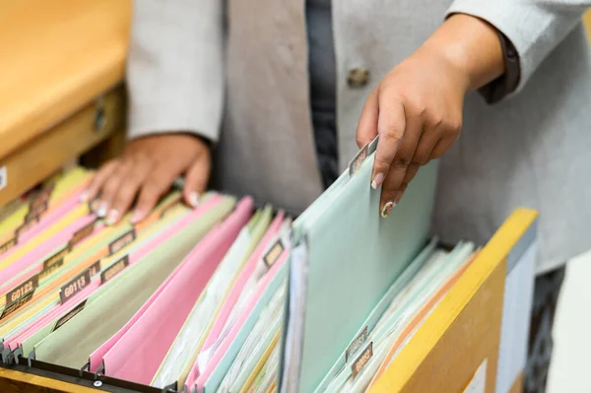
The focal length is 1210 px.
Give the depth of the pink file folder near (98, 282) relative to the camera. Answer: 42.7 in
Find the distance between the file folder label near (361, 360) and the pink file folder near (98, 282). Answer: 10.1 in
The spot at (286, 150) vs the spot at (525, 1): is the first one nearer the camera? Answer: no
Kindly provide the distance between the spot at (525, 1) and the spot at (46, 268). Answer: 20.1 in
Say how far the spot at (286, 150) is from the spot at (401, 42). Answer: 7.8 in
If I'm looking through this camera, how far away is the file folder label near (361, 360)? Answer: 39.0 in
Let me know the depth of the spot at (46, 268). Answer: 44.0 in
